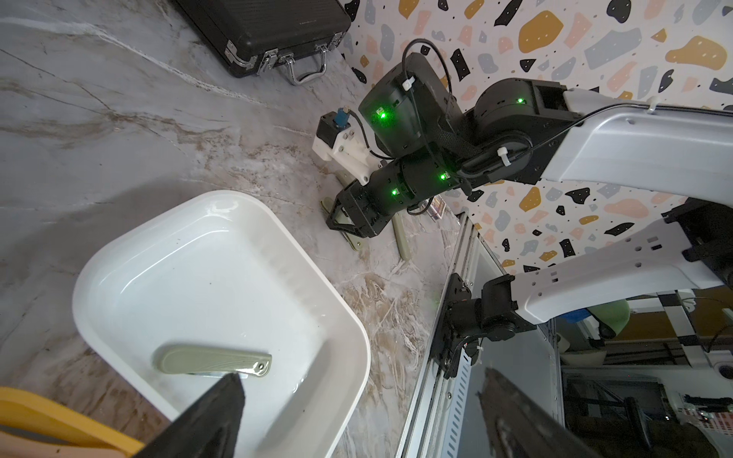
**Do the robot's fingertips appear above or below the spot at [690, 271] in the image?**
The robot's fingertips appear below the spot at [690, 271] in the image.

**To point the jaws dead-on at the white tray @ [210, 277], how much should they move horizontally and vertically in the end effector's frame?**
Shift 16.0 centimetres to the left and 6.8 centimetres down.

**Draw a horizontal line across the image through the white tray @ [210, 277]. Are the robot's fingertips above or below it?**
The robot's fingertips appear below the white tray @ [210, 277] in the image.

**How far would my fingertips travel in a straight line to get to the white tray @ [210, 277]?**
It measures 23.7 centimetres.

